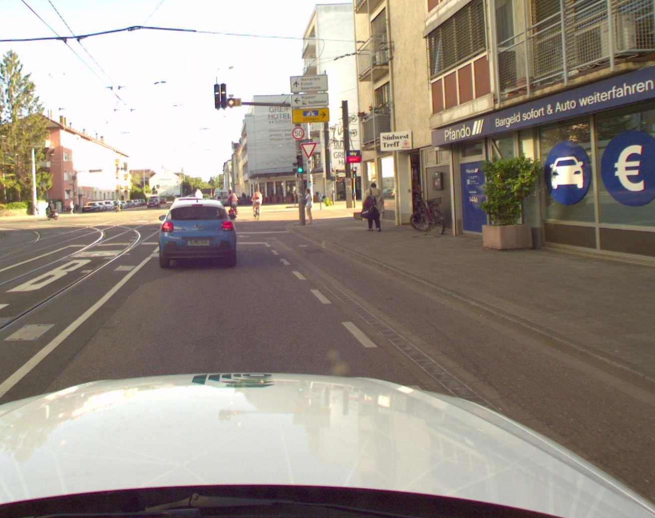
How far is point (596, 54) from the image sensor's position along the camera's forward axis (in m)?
8.40

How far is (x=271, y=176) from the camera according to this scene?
217 ft

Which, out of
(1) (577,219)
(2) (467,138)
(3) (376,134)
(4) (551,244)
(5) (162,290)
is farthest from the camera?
(3) (376,134)

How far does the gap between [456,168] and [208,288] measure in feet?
28.2

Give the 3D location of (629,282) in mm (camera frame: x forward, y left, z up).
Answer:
(7515, -3825, -224)

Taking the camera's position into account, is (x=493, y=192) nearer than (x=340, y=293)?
No

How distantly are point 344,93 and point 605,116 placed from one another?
53.5 metres

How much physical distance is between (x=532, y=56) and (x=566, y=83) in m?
2.23

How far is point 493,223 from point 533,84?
9.62 feet

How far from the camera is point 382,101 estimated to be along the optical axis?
19615mm

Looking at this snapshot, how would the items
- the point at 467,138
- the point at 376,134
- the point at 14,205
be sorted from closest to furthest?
the point at 467,138
the point at 376,134
the point at 14,205

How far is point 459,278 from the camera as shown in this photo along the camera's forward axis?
26.8 ft

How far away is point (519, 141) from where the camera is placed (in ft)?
37.5

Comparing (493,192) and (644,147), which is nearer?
(644,147)

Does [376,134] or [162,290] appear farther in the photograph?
[376,134]

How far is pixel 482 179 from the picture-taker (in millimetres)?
13045

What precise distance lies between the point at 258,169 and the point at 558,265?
213 feet

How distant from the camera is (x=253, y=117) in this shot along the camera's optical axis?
70058 mm

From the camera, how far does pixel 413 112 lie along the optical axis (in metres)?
16.4

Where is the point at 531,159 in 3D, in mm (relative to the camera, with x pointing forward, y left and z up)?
(10721, -3963, 2044)

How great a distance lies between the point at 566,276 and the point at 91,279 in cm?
780

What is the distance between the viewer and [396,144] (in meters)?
16.8

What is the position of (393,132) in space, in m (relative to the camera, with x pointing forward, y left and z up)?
(16.75, -2.08, 4.21)
